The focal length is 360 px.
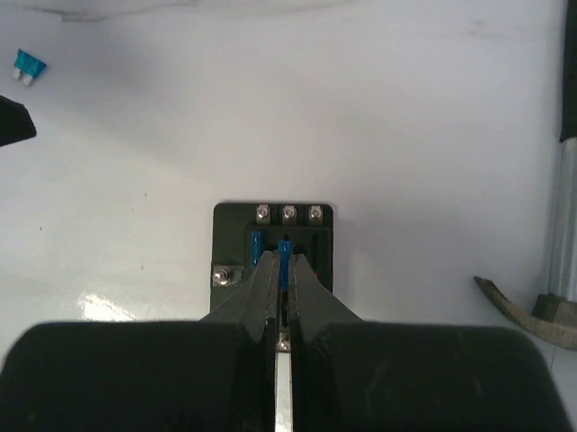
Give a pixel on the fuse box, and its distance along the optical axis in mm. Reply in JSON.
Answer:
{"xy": [230, 236], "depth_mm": 208}

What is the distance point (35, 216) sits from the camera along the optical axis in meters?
0.223

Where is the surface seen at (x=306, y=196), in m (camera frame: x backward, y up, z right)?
(-0.211, 0.013, 0.009)

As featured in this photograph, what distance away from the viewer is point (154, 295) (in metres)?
0.213

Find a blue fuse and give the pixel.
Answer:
[285, 250]

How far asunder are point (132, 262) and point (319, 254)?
11.5 cm

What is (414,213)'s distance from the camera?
206 millimetres

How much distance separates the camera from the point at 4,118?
13.2 centimetres

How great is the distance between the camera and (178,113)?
0.222m

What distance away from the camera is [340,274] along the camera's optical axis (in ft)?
0.676

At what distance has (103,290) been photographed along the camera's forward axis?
21.6cm

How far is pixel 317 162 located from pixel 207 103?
0.078 meters

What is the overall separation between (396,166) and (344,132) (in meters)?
0.037

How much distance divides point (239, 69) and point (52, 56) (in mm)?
127

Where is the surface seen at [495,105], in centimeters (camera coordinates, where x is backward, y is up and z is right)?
(-20.7, 6.7, 12.1)

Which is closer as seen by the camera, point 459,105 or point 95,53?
point 459,105

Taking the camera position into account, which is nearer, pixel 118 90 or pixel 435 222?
pixel 435 222

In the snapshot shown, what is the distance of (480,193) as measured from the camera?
0.668 ft
